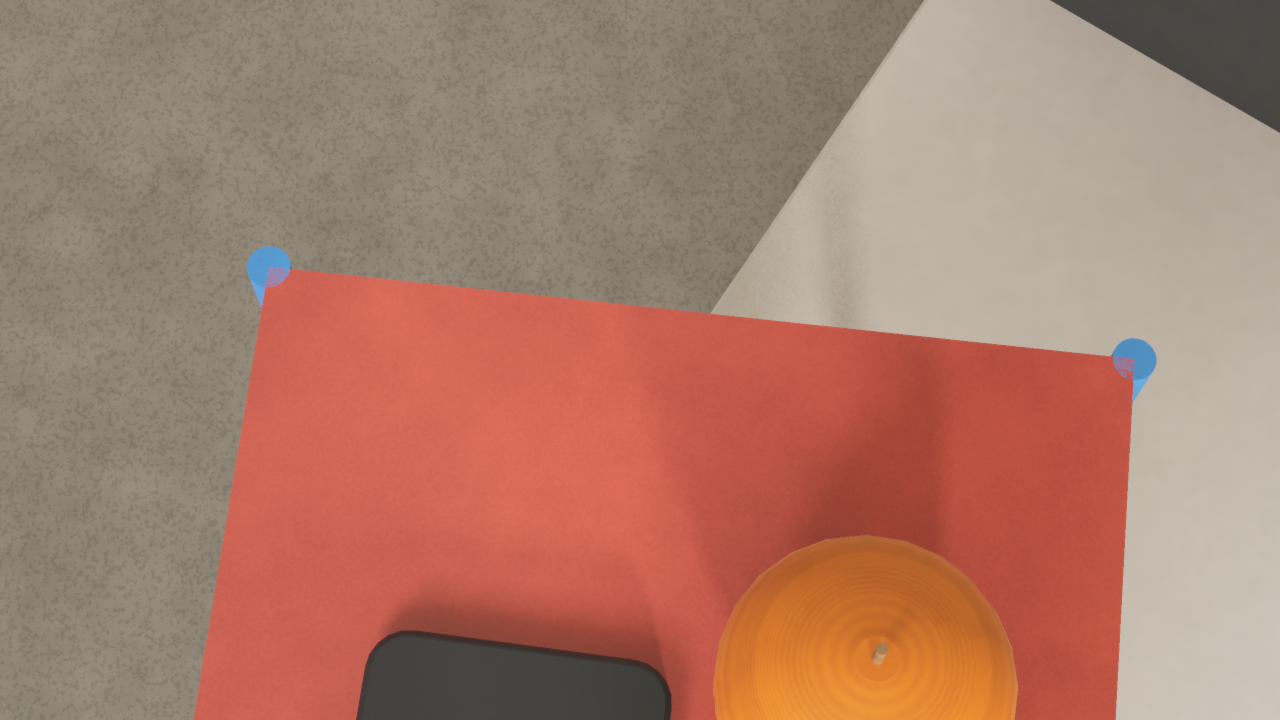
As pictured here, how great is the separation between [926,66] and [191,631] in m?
1.076

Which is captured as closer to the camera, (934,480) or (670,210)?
(934,480)

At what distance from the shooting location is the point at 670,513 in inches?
23.59

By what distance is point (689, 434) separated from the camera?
0.605 m

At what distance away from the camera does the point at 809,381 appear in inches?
24.00

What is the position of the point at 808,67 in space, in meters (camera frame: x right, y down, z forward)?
(0.155, -0.269, 2.353)

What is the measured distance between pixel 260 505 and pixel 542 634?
73mm

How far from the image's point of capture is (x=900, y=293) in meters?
1.294

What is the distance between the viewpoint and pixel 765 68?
7.718ft

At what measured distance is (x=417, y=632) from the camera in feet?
1.912

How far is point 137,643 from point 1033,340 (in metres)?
1.121

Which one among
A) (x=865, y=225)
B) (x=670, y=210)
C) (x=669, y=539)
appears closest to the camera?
(x=669, y=539)

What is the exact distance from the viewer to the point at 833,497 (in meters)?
0.601

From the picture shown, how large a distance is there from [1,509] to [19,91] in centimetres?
39.6

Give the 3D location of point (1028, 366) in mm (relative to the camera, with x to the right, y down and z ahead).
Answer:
(93, 2, 611)

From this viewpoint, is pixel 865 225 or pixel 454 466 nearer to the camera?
pixel 454 466

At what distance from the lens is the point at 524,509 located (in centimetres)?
59.9

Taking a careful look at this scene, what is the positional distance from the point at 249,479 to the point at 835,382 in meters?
0.141

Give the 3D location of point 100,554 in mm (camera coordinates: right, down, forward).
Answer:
(-466, 168, 2205)

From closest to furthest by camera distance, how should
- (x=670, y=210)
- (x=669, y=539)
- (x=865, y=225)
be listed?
(x=669, y=539), (x=865, y=225), (x=670, y=210)

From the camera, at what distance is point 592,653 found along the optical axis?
0.589 meters

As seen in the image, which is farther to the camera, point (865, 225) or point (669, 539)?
point (865, 225)

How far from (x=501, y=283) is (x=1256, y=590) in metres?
1.136
